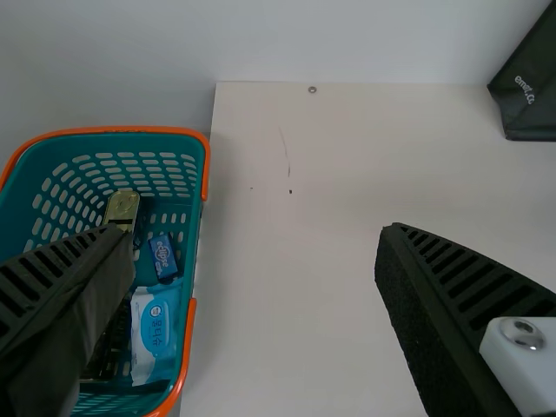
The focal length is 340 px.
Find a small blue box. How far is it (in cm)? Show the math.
Position in the image: (161, 243)
Edge pixels: (158, 237), (170, 282)
Apparent size = √((170 - 158)² + (282 - 237)²) = 47 px
Physical size ≈ 8.3 cm
Depth = focal length · physical size / apparent size = 340 · 8.3 / 47 = 60.0 cm
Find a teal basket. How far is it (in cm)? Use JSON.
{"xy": [66, 174], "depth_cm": 52.4}
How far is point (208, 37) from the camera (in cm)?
51.6
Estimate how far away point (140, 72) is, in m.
0.57
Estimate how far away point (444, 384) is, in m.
0.07
